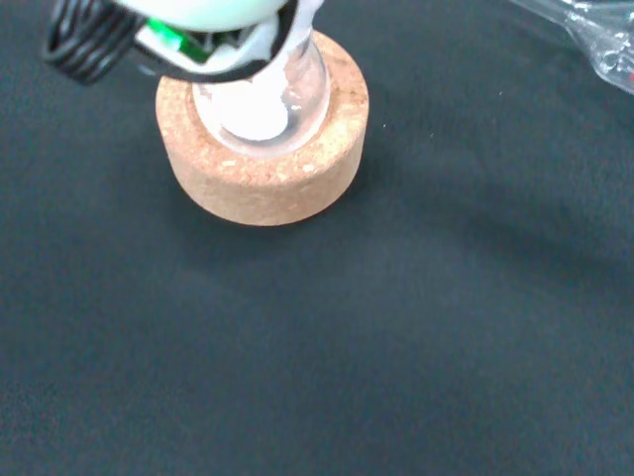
what is distance of pixel (x=34, y=312) to the camera 0.211 m from the camera.
Camera-to-pixel (x=334, y=391) range? 0.203 m.
What is the distance between the camera and the small round-bottom flask at pixel (x=261, y=97)? Close to 0.209 m.
What's the range from the camera to pixel (x=162, y=97)? Pixel (x=162, y=97) sits about 0.223 m away.
Please tell me the depth of pixel (x=464, y=343) as seen from the camera. I'd estimate 0.213 m.
